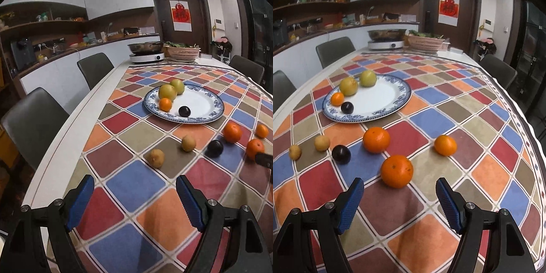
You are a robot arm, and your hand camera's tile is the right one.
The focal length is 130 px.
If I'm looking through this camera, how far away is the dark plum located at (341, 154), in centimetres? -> Roughly 16.1 cm.
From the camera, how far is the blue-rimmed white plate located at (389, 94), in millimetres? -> Maybe 295 mm.
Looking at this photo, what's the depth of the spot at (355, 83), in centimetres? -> The depth is 27.3 cm.
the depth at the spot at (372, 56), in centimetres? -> 57.2 cm from the camera.
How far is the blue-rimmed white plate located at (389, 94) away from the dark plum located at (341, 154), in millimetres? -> Approximately 189 mm.
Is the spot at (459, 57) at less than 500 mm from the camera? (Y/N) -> N
